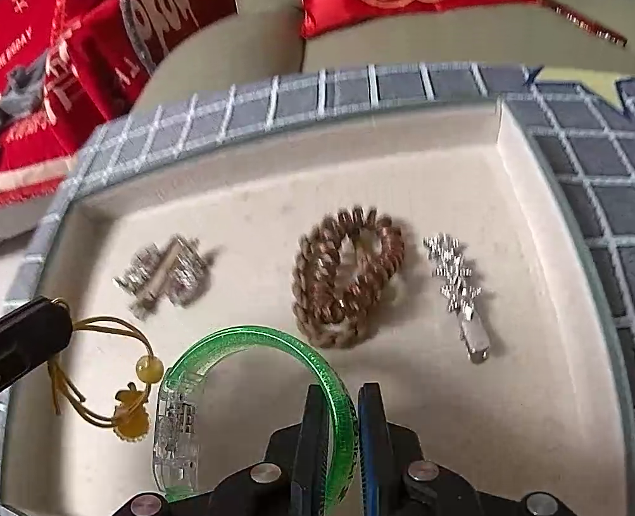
Input: Where in the image do you see the cream tray, and how far from the camera (in cm)? Format: JSON
Output: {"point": [553, 221], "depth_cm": 14.6}
